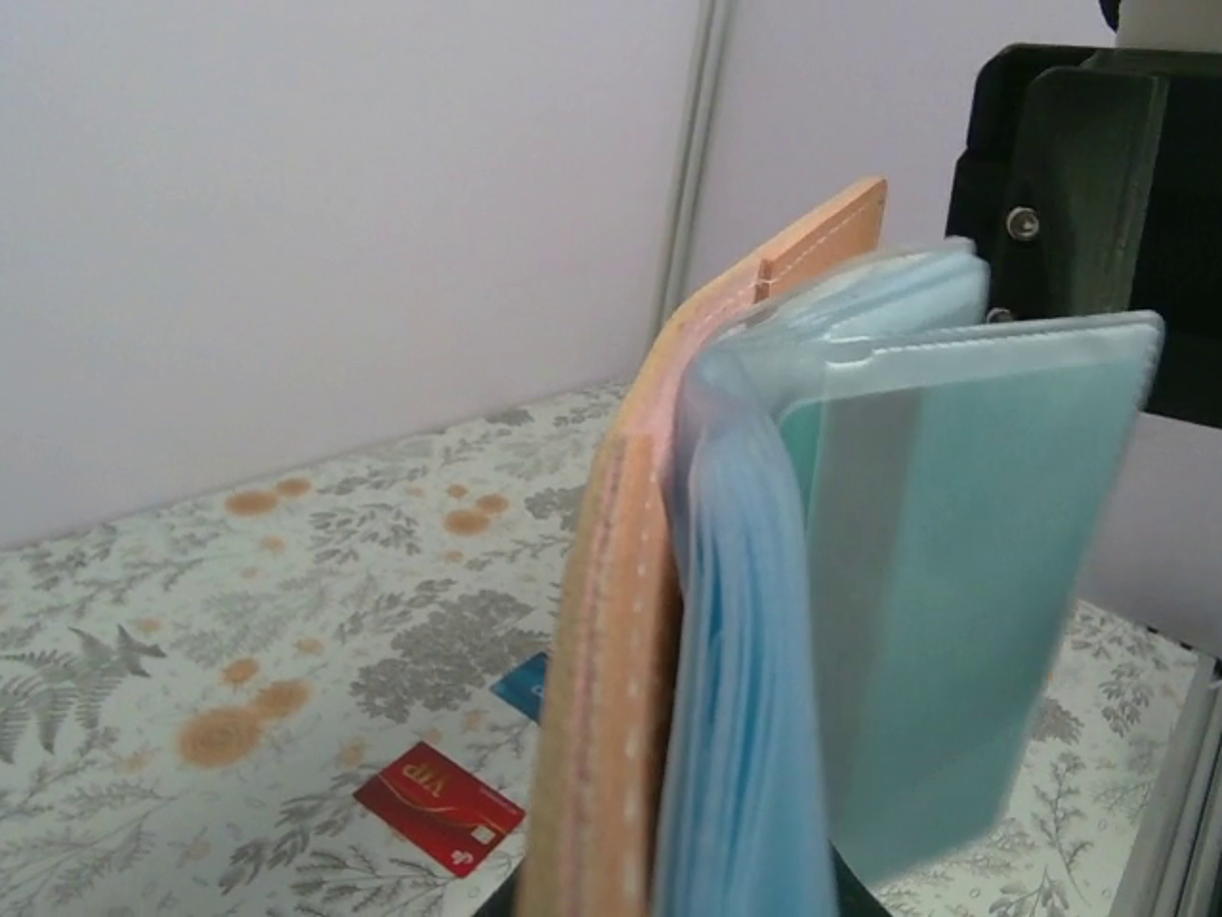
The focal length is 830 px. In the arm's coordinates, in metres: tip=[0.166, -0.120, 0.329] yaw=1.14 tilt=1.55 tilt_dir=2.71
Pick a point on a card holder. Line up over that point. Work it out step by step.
Card holder: at (611, 631)
Going straight down, the gripper lands at: (685, 755)
Error right in the image ≈ -0.011 m
Error up in the image ≈ -0.017 m, ignoring height (the point only appears above the landing spot because of the viewpoint)
Image right, in the arm's axes = (cos(yaw), sin(yaw)) = (cos(1.14), sin(1.14)) = (0.418, 0.909)
Image up, in the arm's axes = (-sin(yaw), cos(yaw)) = (-0.909, 0.418)
Move = error right × image right + error up × image up = -0.011 × (0.418, 0.909) + (-0.017) × (-0.909, 0.418) = (0.011, -0.017) m
Goal = tip + move = (0.166, -0.120) + (0.011, -0.017) = (0.177, -0.137) m
Length of the move = √(0.011² + (-0.017)²) = 0.02025 m
Lined up before the move (within 0.02 m)? 0.02025 ≥ 0.02, so no
